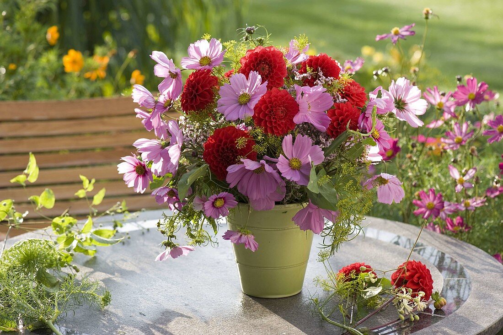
Question: From the image, estimate how long the magenta cosmos flower @ (257, 183) really is. Report lengths in m. Format: JSON
Answer: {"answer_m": 0.09}

Question: I'd like to know the width of the red dahlia flower @ (227, 149). Report lengths in m. Format: JSON
Answer: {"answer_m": 0.07}

Question: how wide the flower bouquet @ (264, 153) is, in m? Format: JSON
Answer: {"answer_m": 0.45}

Question: 0.2 metres of clearance, enough for the green bucket vase @ (271, 251)? Format: JSON
Answer: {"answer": true}

